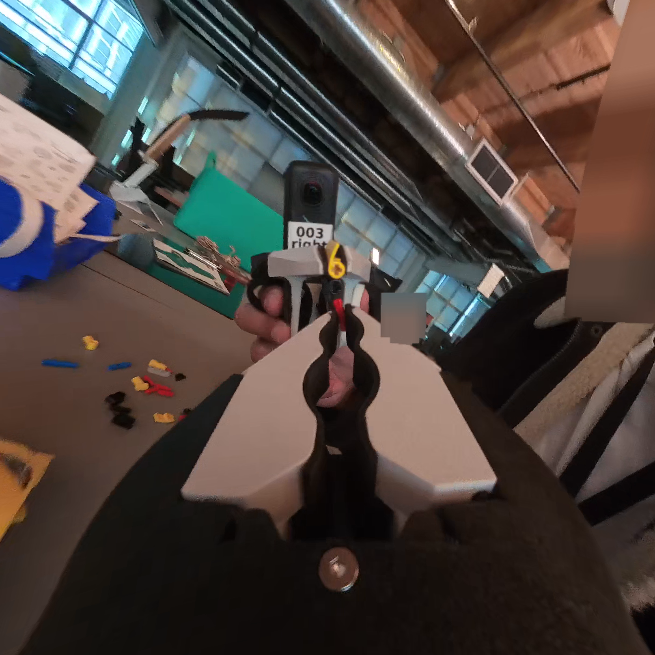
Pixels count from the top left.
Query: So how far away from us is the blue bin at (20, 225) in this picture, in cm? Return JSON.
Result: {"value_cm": 31}
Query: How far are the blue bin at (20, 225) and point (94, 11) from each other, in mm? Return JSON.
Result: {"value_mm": 6848}
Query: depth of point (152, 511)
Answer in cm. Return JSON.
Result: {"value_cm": 6}
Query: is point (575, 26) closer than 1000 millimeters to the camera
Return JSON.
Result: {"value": false}
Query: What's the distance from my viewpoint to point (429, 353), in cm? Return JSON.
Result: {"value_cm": 486}
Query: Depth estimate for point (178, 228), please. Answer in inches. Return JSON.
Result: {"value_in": 50}
